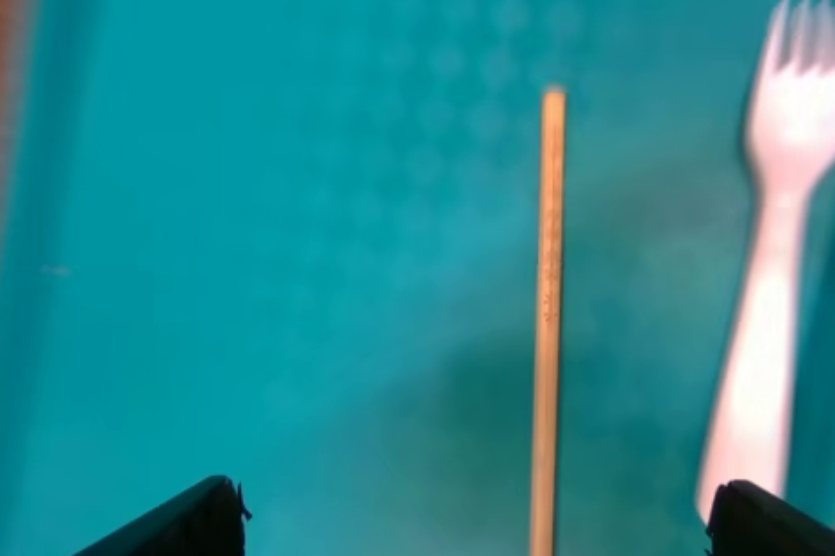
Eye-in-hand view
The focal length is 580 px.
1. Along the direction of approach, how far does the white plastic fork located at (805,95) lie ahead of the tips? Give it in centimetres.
10.1 cm
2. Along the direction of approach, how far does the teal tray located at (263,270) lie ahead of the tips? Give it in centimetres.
12.2 cm
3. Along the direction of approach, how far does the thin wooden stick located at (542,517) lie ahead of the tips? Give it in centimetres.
7.1 cm
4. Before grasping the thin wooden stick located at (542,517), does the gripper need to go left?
No
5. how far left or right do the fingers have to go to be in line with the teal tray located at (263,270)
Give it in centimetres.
Left by 7.7 cm
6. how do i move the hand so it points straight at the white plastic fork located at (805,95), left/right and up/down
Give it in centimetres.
Right by 9.3 cm; up by 5.6 cm
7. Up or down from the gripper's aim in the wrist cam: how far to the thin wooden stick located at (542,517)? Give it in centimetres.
Down by 7.2 cm
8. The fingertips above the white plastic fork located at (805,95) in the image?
No
